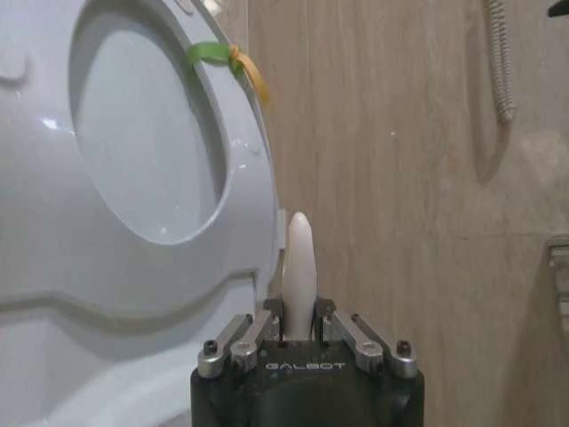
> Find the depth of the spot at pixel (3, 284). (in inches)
10.0 inches from the camera.
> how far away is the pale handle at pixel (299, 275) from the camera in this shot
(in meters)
That's 0.191 meters.
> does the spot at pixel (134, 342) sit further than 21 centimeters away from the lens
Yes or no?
Yes
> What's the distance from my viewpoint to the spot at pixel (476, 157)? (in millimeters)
Around 554 millimeters.
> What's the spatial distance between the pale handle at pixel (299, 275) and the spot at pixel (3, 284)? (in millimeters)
About 267 millimeters, straight-line.
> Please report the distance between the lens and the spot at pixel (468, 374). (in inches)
Roughly 21.7 inches.
